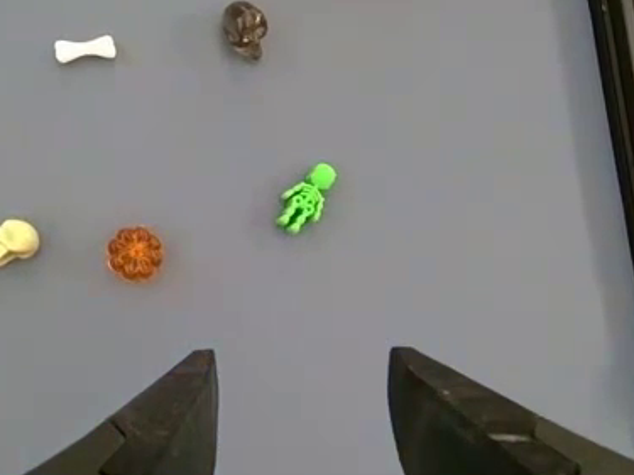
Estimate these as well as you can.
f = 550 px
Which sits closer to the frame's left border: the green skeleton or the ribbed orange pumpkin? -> The ribbed orange pumpkin
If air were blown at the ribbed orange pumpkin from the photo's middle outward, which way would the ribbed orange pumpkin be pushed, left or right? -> Left
